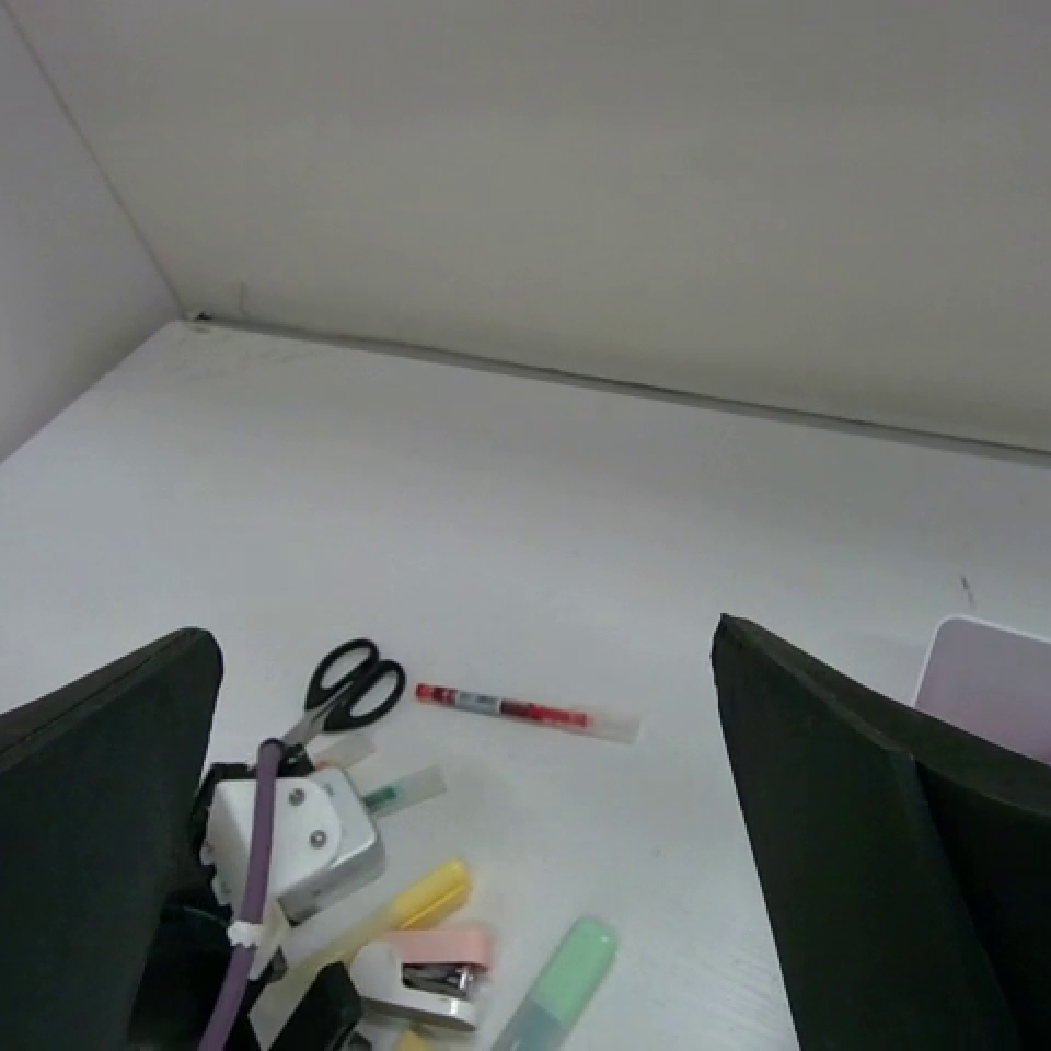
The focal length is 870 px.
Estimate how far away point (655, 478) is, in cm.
63.7
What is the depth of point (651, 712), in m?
0.505
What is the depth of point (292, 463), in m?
0.740
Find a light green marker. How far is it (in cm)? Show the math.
Position in the image: (561, 995)
Endpoints: (536, 979), (584, 1010)
Span in the image = sqrt((584 - 536)^2 + (1010 - 979)^2) = 57 px
Physical span: about 2.6 cm
Distance from the camera = focal length * physical span / span in the image = 870 * 2.6 / 57 = 39.7 cm
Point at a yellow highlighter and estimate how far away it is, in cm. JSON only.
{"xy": [443, 887], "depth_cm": 44.0}
